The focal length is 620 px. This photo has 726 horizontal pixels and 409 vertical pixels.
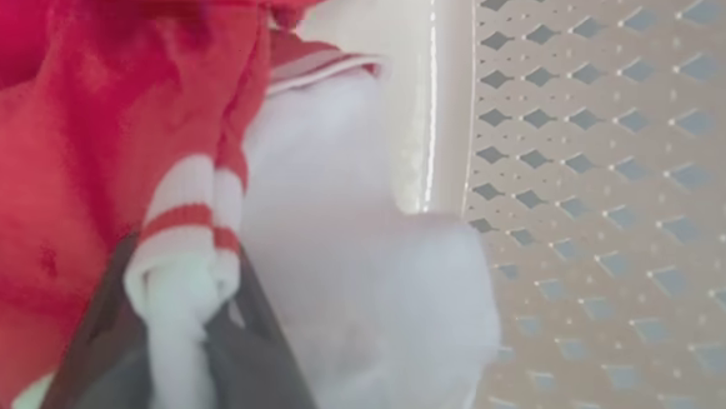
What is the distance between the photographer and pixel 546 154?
21.2 cm

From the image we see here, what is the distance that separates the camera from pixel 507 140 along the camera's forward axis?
0.741ft

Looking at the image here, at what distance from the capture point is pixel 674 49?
17.8cm

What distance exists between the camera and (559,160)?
0.209 metres

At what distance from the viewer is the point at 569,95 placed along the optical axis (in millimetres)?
206

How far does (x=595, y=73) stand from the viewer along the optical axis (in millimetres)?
198

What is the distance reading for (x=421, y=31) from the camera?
241mm
